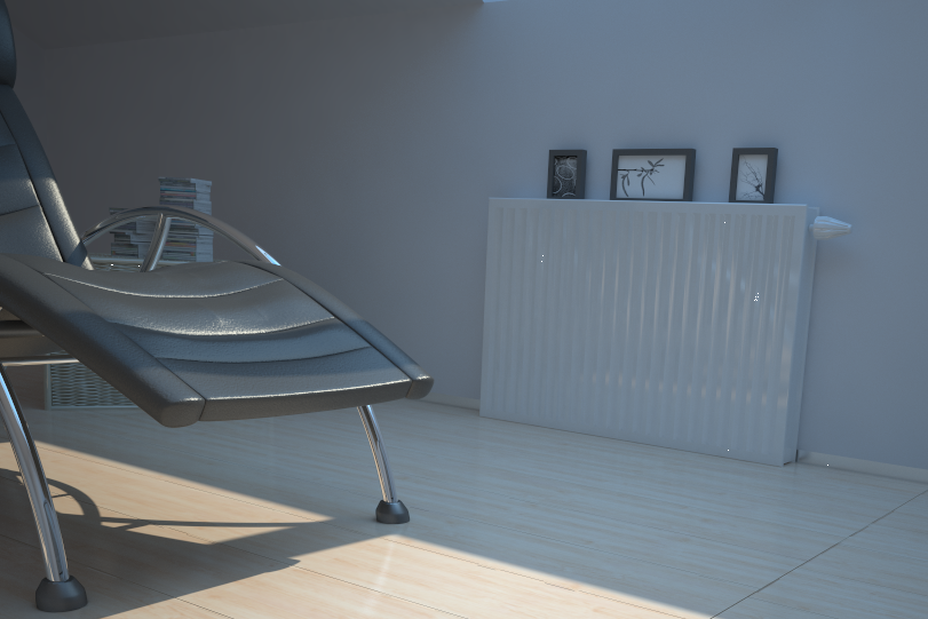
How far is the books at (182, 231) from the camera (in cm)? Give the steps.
Edges: (185, 178), (188, 261)
Actual size: about 30.4 cm
Apparent size = sqrt((188 - 185)^2 + (261 - 178)^2) = 83 px
Focal length: about 1010 px
Distance = focal length * actual size / apparent size = 1010 * 30.4 / 83 = 369.9 cm
